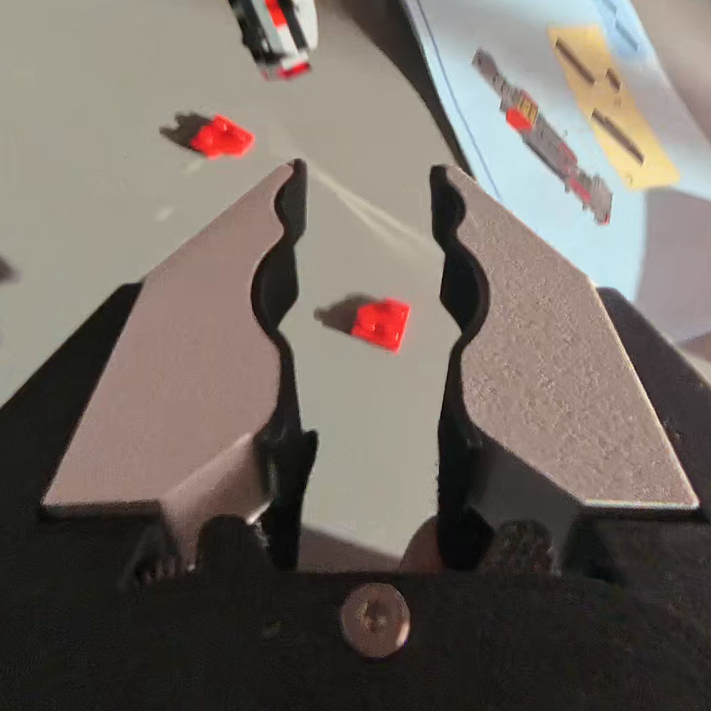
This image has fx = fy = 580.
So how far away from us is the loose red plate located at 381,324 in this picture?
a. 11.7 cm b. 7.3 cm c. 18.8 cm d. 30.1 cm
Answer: c
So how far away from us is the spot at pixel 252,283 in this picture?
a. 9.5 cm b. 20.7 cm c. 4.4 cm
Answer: a
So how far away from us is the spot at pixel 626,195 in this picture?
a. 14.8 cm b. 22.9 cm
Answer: b
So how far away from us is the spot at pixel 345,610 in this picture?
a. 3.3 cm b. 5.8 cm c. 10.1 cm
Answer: b
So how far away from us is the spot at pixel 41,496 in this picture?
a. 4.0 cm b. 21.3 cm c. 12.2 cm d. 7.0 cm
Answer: d
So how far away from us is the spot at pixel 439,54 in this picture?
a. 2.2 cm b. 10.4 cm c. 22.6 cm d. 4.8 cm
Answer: c
